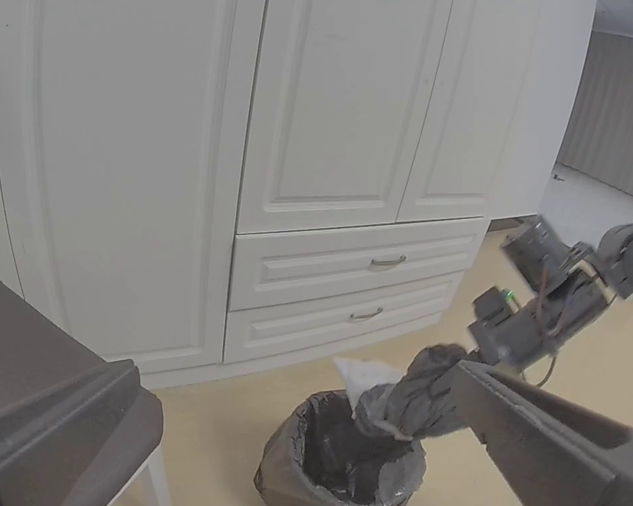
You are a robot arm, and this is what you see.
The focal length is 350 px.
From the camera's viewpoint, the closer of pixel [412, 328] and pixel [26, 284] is pixel [26, 284].
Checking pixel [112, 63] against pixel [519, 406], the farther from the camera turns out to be pixel [112, 63].
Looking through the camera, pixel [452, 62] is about 66 cm away.
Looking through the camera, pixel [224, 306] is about 73 cm away.
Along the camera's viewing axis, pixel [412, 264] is 94 cm out.
